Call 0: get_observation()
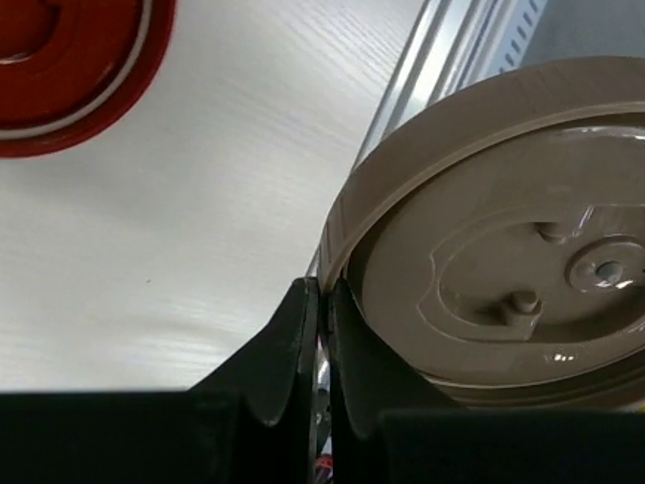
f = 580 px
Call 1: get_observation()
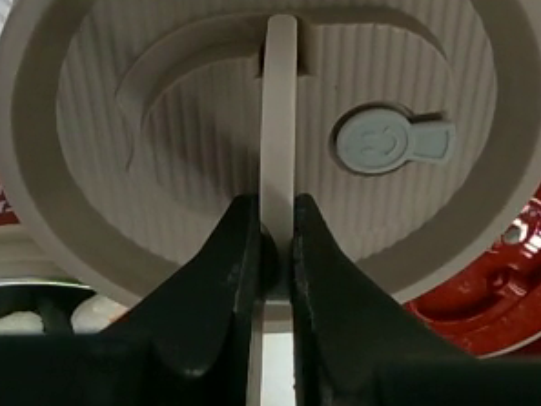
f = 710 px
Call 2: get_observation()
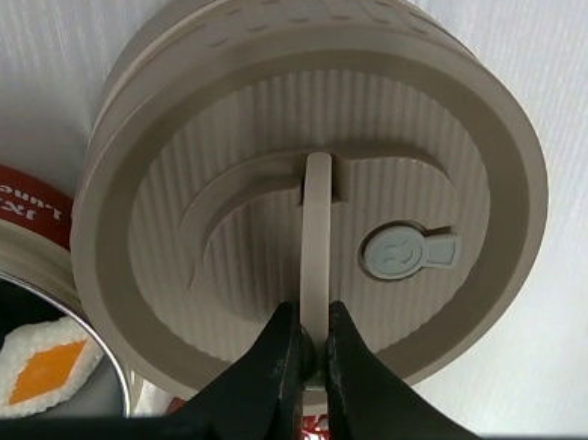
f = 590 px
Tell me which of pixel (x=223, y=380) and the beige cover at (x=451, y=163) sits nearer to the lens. Pixel (x=223, y=380).
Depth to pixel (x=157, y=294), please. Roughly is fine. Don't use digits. Fifteen centimetres.
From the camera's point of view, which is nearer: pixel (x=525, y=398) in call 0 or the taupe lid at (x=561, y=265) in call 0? The taupe lid at (x=561, y=265) in call 0.
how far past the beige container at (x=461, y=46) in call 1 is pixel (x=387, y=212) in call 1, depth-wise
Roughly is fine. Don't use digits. Two centimetres.
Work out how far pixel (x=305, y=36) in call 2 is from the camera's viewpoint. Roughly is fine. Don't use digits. Twelve centimetres.
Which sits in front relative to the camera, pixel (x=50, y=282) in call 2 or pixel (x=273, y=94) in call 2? Pixel (x=273, y=94) in call 2.
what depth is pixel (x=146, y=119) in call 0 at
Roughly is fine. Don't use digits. Twenty-four centimetres.
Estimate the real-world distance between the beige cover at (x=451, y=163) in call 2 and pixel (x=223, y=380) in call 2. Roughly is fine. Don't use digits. Eight centimetres.
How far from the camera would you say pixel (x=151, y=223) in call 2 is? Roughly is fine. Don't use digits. Thirteen centimetres.
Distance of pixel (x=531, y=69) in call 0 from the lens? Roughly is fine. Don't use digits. Eleven centimetres.
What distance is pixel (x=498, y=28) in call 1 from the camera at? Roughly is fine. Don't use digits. Thirteen centimetres.
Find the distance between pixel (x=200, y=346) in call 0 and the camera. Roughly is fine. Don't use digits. Thirty-two centimetres.
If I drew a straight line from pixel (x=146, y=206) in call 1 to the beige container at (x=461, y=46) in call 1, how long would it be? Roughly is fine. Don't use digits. Seven centimetres.
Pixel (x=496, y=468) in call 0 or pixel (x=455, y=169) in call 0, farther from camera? Pixel (x=455, y=169) in call 0.
